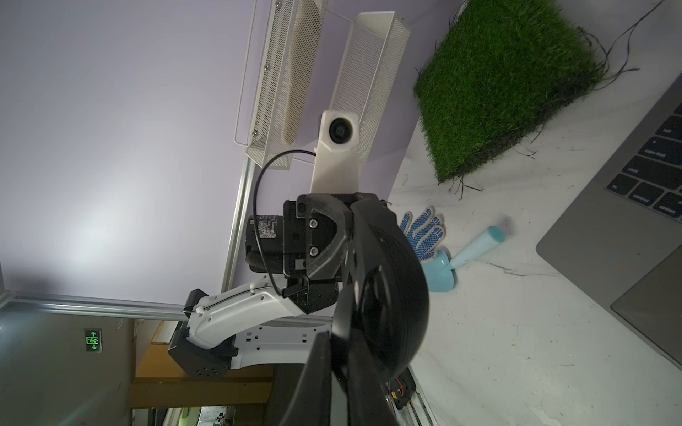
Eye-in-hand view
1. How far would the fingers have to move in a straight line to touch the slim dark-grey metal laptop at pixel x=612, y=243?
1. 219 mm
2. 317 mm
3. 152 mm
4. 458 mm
2
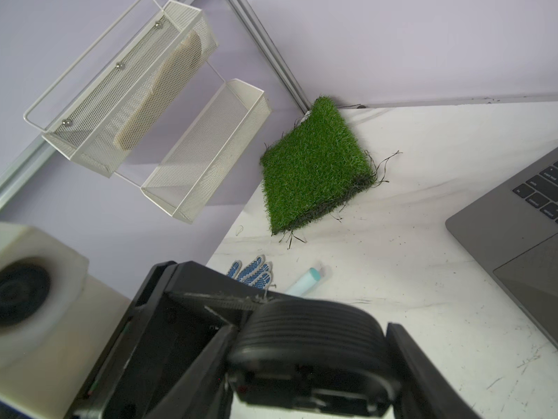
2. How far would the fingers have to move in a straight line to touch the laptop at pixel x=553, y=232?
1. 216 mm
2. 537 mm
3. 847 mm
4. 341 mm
4
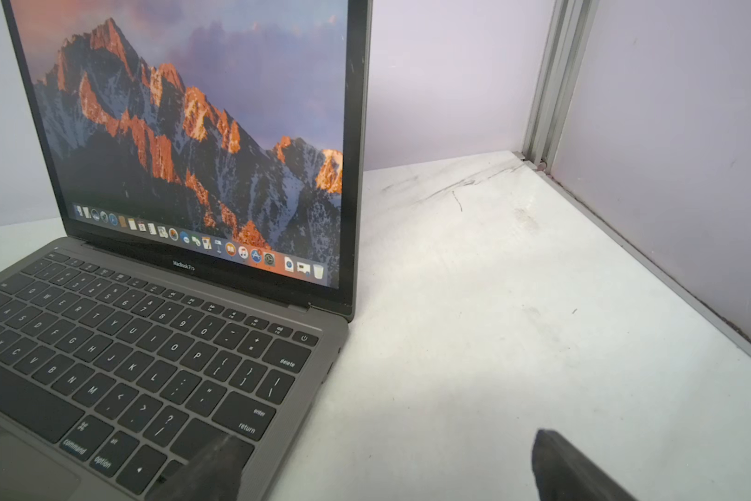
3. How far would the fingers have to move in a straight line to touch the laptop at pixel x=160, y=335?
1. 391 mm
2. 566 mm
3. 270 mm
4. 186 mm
4
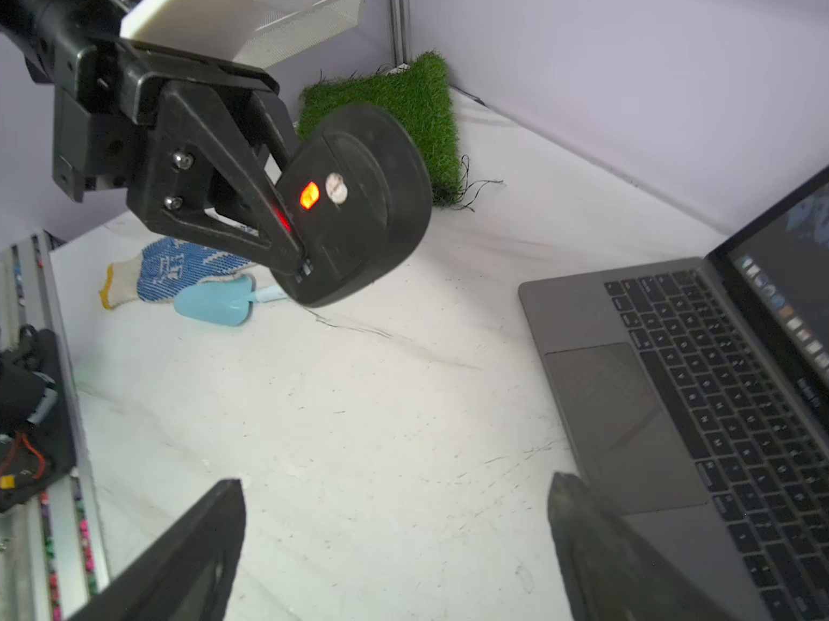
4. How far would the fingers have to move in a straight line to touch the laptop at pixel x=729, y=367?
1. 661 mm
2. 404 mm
2
